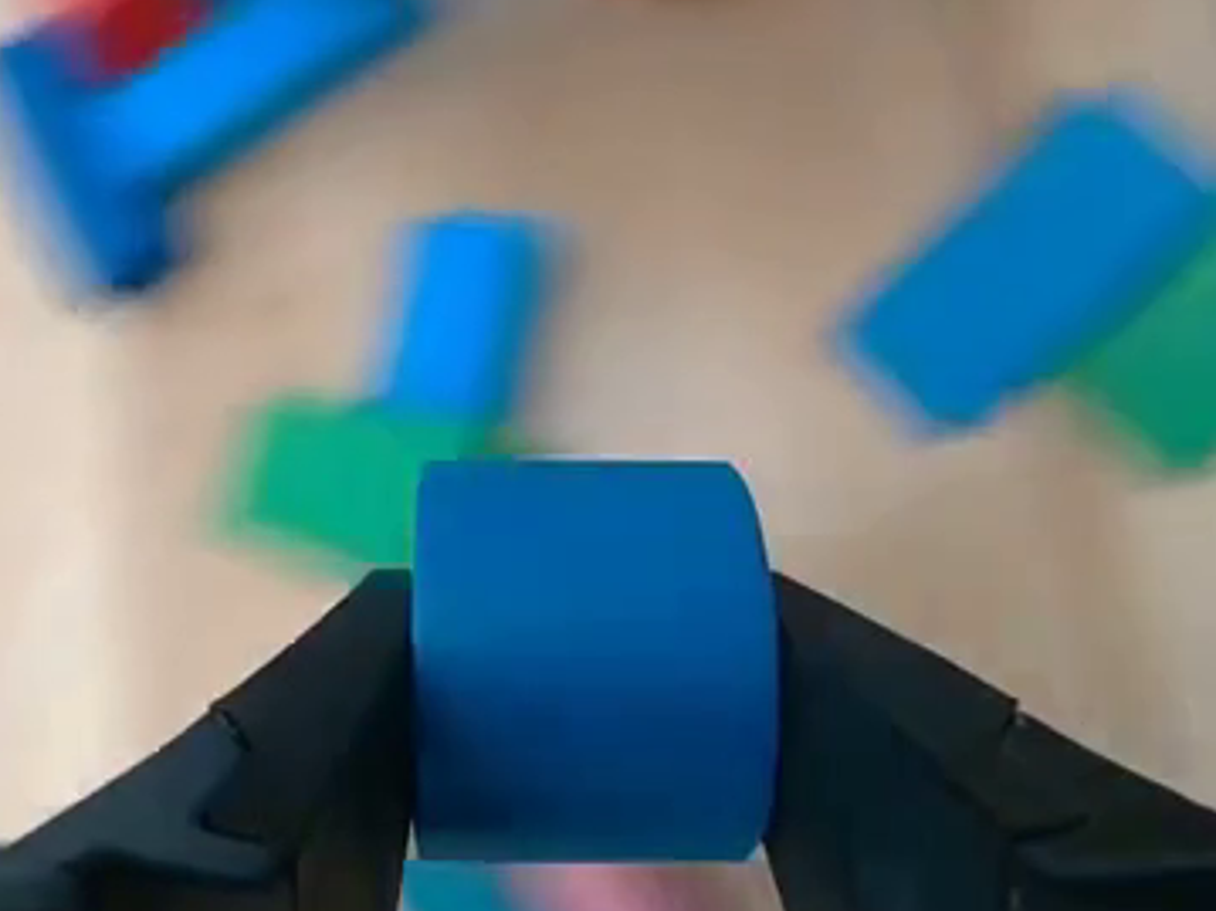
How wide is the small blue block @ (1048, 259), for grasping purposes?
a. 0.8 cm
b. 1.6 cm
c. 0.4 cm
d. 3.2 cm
d
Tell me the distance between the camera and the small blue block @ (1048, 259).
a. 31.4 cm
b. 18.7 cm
b
